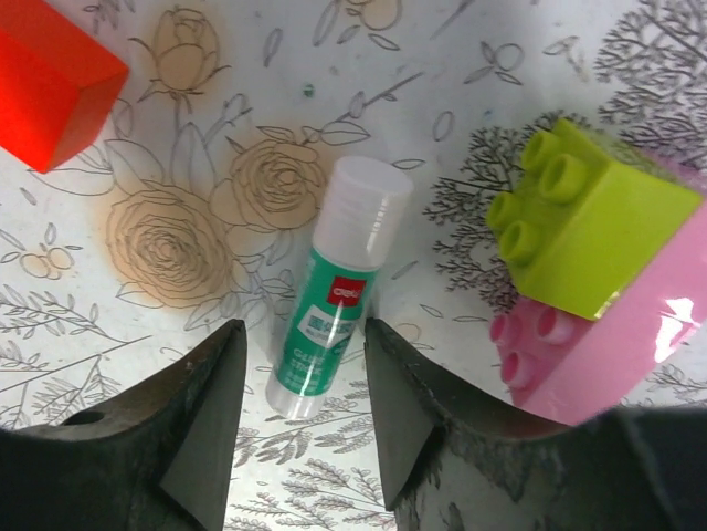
To grasp the glue stick near [369, 190], the gripper must open about 0.017 metres.
